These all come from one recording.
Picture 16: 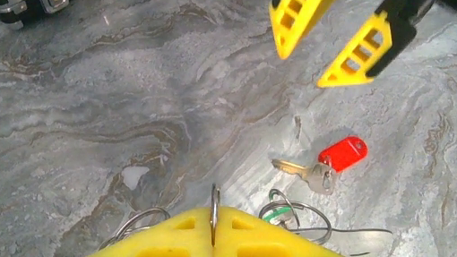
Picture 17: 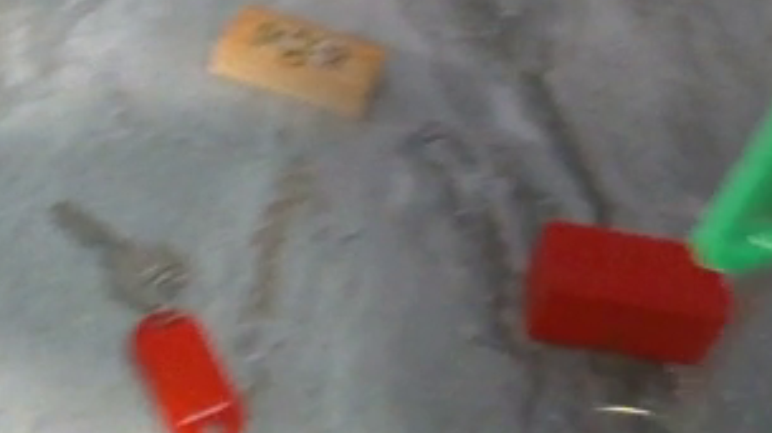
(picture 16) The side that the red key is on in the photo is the right.
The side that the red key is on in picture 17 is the left.
